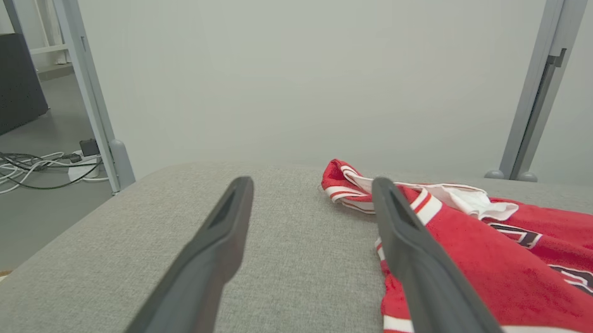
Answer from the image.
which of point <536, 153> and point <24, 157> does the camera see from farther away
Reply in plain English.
Between point <24, 157> and point <536, 153>, the one that lies farther from the camera is point <24, 157>.

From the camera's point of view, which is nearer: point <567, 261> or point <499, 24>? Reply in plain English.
Weighing point <567, 261> against point <499, 24> for camera distance, the nearer is point <567, 261>.

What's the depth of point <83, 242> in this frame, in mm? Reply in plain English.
Point <83, 242> appears at a camera distance of 315 millimeters.

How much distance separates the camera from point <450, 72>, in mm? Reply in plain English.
The camera sees point <450, 72> at a depth of 577 millimeters.

